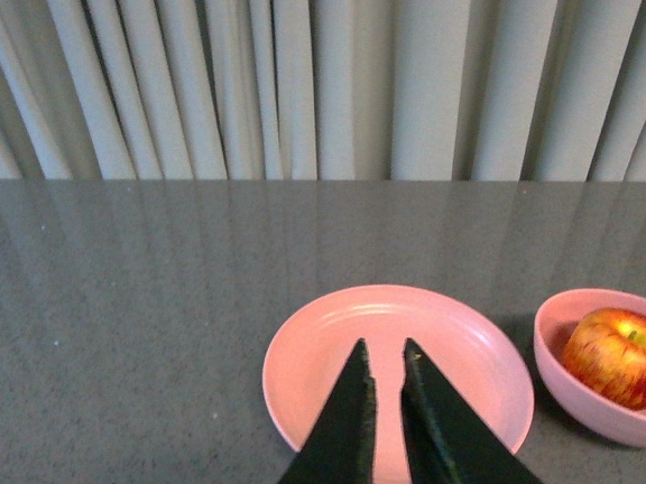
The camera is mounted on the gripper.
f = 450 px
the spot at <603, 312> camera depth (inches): 12.8
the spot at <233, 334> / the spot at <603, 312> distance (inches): 11.9
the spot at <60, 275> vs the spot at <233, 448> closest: spot at <233, 448>
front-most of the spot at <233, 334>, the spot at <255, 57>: spot at <233, 334>
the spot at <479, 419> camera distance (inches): 2.8
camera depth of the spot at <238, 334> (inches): 15.9
